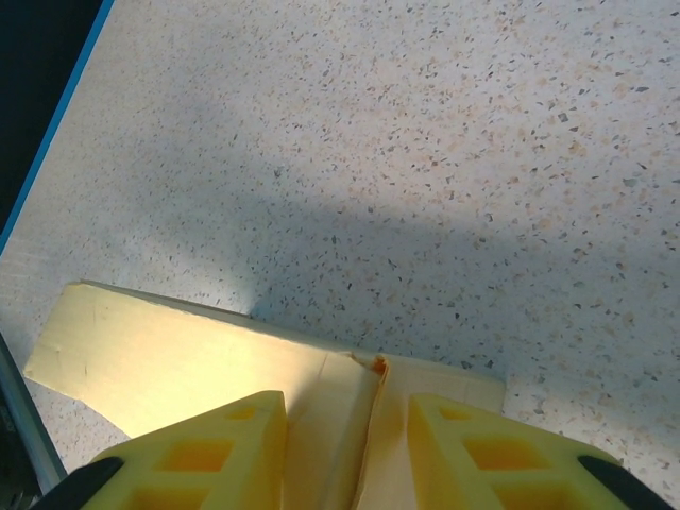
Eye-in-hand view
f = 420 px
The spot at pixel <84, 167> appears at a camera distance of 466 mm.
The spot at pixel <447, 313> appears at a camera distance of 185 mm.
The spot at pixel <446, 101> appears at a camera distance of 213 mm.
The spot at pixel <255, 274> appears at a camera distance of 261 mm.
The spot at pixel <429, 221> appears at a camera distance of 201 mm.
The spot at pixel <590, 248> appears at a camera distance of 159 mm.
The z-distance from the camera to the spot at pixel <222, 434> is 72 mm.
